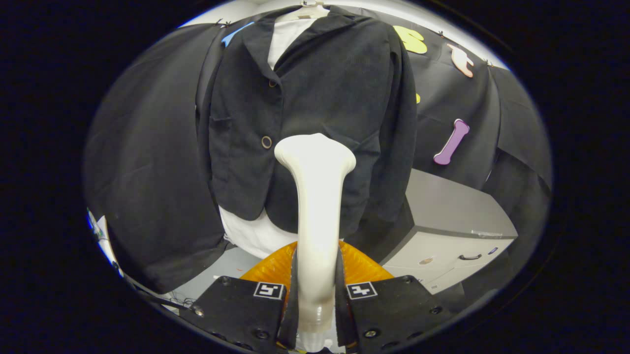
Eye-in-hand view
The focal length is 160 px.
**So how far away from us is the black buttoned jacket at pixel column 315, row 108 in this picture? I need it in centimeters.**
22.6 centimeters from the camera.

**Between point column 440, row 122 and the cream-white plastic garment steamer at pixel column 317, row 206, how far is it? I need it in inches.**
approx 29.4 inches

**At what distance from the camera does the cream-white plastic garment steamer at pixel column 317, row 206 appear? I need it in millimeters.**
About 123 millimeters from the camera.

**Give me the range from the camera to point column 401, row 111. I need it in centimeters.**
Point column 401, row 111 sits about 23.7 centimeters away.

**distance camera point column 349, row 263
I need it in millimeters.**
Depth: 98 millimeters.

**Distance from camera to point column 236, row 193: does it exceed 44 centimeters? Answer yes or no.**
no

